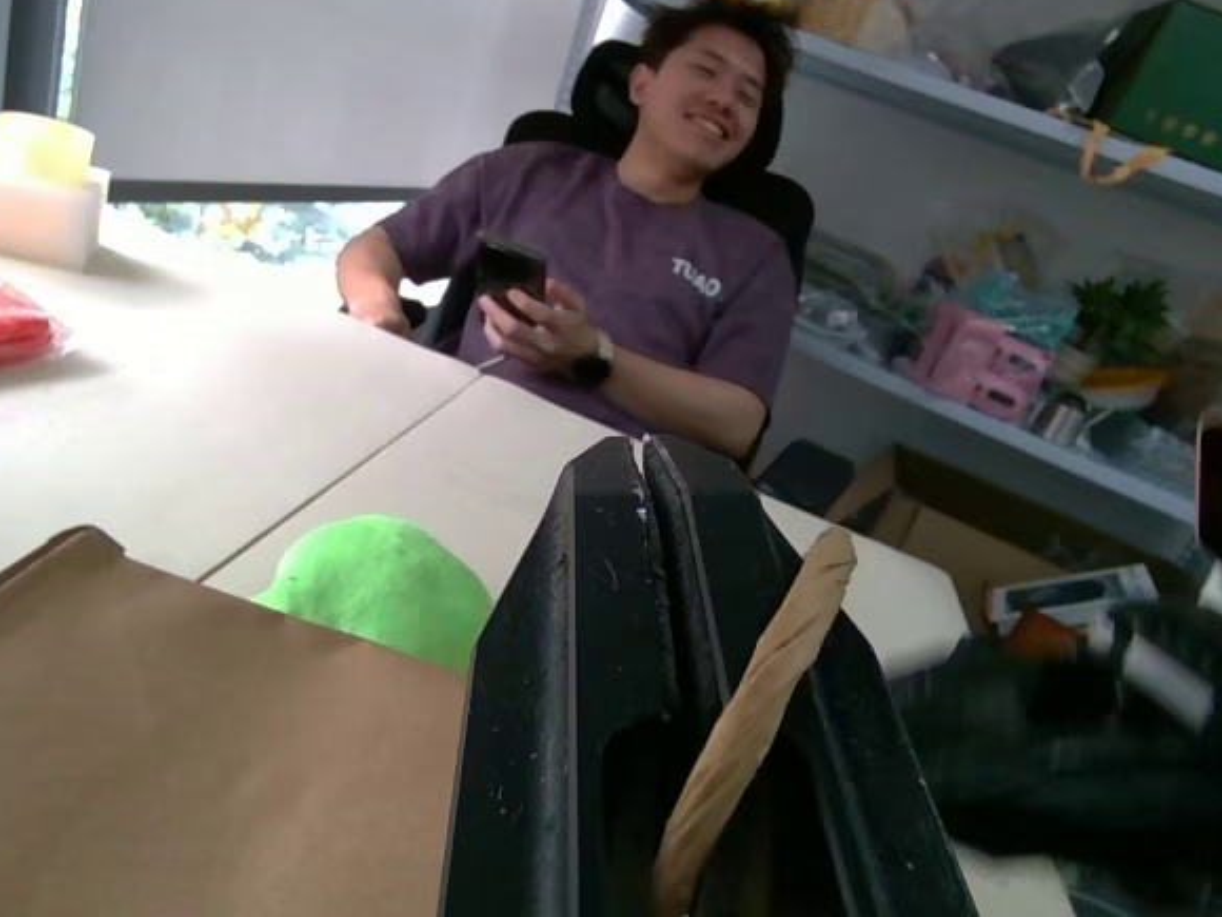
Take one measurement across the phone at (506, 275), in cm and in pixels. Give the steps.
Real size: about 8.3 cm
Opposite edges: (477, 261), (545, 295)
Size in pixels = sqrt((545 - 477)^2 + (295 - 261)^2) = 76 px
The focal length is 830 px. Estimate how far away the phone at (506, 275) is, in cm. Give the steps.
Distance = focal length * real size / size in pixels = 830 * 8.3 / 76 = 90.6 cm
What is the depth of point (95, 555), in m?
0.266
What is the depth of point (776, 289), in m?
1.062
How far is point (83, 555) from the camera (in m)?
0.263
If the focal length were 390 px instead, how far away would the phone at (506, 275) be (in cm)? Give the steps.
Distance = focal length * real size / size in pixels = 390 * 8.3 / 76 = 42.6 cm
